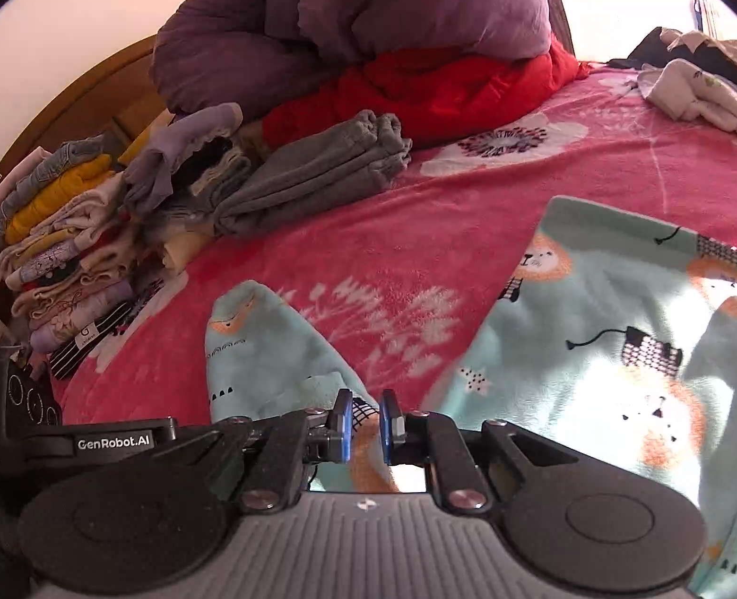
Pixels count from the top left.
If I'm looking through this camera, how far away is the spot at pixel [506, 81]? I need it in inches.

approximately 17.0 inches

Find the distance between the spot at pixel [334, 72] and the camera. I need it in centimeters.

approximately 56.5 centimeters

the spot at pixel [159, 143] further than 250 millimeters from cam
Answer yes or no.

yes

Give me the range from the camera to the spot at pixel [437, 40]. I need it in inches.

approximately 15.6 inches

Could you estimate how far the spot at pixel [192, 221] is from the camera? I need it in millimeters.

approximately 448 millimeters

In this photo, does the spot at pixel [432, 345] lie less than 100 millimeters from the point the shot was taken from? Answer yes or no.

no

